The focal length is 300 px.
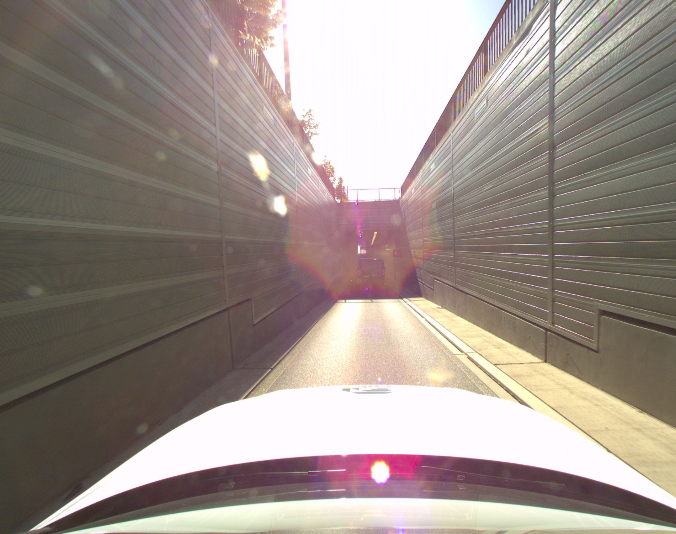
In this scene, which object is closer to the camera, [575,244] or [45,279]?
[45,279]

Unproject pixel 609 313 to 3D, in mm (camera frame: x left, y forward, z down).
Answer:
(-3138, 3253, 526)

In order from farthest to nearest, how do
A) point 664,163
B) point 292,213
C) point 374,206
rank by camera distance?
point 374,206 → point 292,213 → point 664,163

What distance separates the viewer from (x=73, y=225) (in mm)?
2418

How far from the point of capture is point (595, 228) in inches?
132

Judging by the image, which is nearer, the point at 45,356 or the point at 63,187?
the point at 45,356

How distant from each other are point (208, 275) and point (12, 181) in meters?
2.37

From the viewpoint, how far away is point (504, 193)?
574 cm

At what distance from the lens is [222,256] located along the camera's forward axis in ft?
15.3

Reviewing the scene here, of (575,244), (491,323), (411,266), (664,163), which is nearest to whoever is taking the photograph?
(664,163)

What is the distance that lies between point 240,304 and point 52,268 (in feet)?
10.0

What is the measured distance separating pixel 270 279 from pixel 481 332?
484cm

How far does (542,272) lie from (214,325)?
4.92m

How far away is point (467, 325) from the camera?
7.37 meters

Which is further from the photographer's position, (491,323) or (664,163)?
(491,323)

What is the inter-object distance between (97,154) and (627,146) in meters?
4.92

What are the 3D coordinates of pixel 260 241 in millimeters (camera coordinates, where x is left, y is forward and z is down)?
(1536, 6335, -499)

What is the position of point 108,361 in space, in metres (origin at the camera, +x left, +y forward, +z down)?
(1.86, 2.64, 0.76)

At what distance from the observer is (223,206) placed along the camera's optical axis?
187 inches

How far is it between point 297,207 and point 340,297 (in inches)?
286

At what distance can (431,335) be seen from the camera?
6.77 meters

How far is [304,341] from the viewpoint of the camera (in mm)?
6548

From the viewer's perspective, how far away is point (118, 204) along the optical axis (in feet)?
9.19
